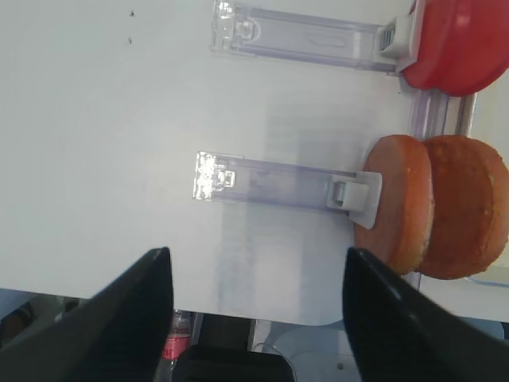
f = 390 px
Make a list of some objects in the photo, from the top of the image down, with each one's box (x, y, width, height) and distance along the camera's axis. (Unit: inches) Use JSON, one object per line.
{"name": "red round object", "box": [403, 0, 106, 96], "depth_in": 9.5}
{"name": "clear plastic rail", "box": [212, 0, 184, 72], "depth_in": 12.0}
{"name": "orange round sponge", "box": [355, 135, 79, 140], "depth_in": 8.7}
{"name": "orange round sponge", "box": [418, 136, 91, 143], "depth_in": 9.2}
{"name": "clear plastic rail", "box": [193, 152, 190, 76], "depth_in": 12.3}
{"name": "black plastic object", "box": [173, 345, 121, 37], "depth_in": 12.2}

